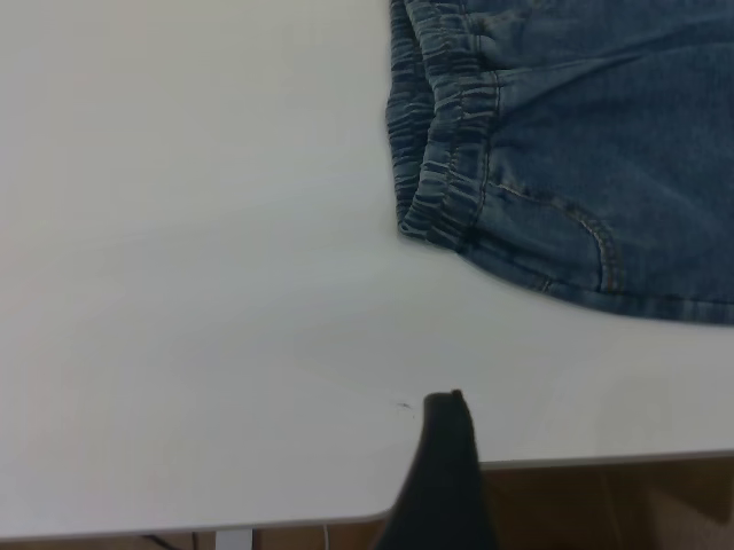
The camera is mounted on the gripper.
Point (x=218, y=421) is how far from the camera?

399 mm

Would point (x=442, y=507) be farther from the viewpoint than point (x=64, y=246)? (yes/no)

no

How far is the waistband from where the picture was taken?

459 mm

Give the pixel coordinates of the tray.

not found

